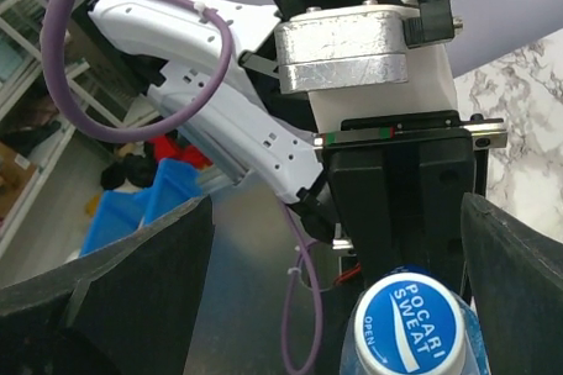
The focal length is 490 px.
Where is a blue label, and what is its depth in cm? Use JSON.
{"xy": [409, 317], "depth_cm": 12.9}
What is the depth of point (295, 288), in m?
0.65
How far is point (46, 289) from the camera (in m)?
0.08
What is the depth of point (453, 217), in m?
0.19
